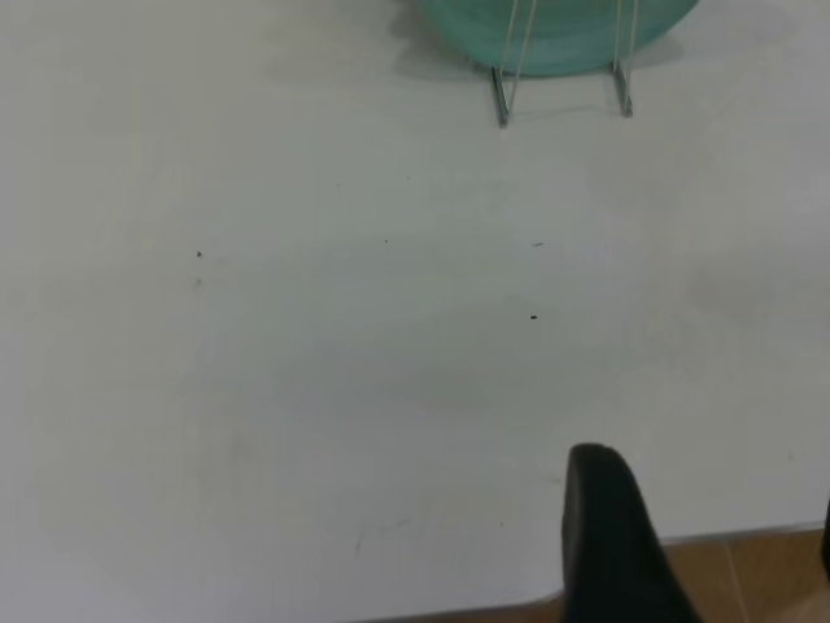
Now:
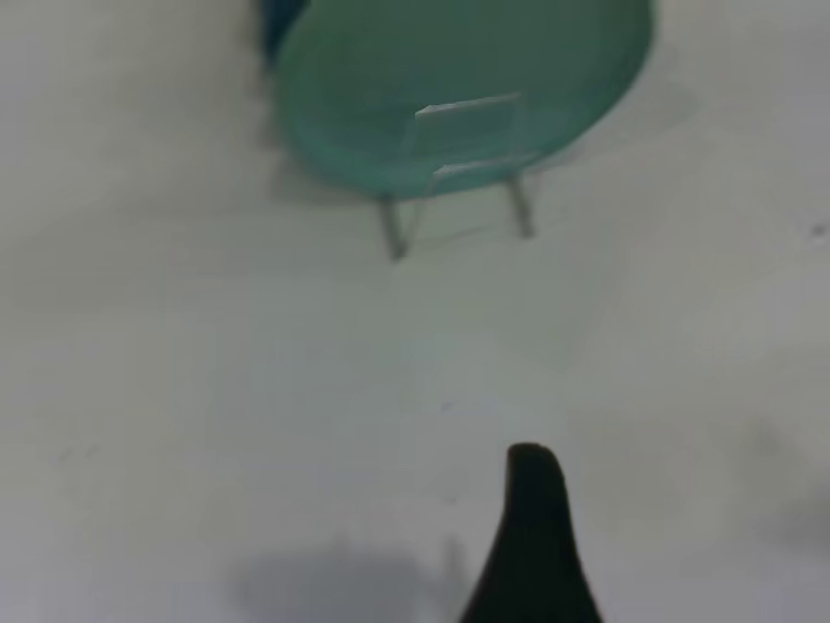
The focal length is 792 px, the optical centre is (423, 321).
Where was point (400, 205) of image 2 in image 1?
[509, 85]
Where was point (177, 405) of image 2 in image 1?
[293, 220]
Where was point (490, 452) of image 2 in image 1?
[572, 284]
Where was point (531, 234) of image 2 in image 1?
[629, 115]
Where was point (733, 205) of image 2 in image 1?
[829, 104]
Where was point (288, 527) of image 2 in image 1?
[377, 324]
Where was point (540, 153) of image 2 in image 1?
[642, 40]
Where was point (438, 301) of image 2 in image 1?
[536, 161]
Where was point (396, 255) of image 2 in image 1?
[502, 123]
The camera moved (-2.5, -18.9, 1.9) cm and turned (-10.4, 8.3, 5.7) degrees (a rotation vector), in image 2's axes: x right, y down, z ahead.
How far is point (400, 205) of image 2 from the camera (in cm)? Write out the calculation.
Same point in image 1: (509, 85)
Lens distortion: small
Corrected for the turn = (509, 85) rotated by (10.4, -8.3, -5.7) degrees = (363, -84)
Disparity in y = -84 - 205 = -289 px
Pixels from centre = -84 - 321 = -405 px
Depth = (focal length * move down - pixels from centre * move ahead) / disparity = (792 * (-18.9) - (-405) * 1.9) / (-289) = (-14968.8 - (-769.5)) / (-289) = -14199.3 / (-289) = 49.1 cm
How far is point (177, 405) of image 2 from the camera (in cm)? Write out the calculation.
Same point in image 1: (293, 220)
Lens distortion: small
Corrected for the turn = (293, 220) rotated by (10.4, -8.3, -5.7) degrees = (146, 83)
Disparity in y = 83 - 405 = -322 px
Pixels from centre = 83 - 321 = -238 px
Depth = (focal length * move down - pixels from centre * move ahead) / disparity = (792 * (-18.9) - (-238) * 1.9) / (-322) = (-14968.8 - (-452.2)) / (-322) = -14516.6 / (-322) = 45.1 cm
